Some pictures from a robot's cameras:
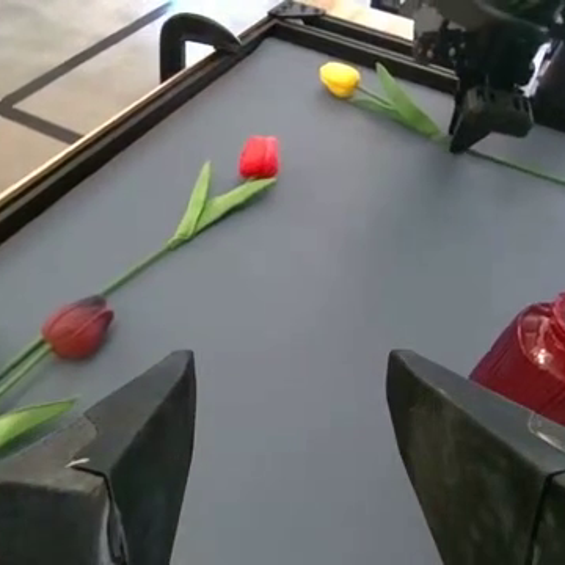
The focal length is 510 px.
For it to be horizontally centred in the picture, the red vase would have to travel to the left.
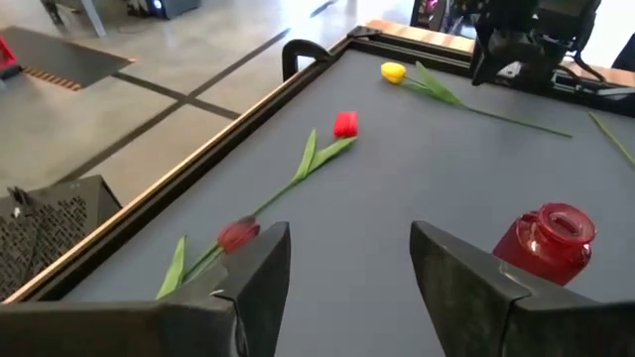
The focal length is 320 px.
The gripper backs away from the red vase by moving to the left.
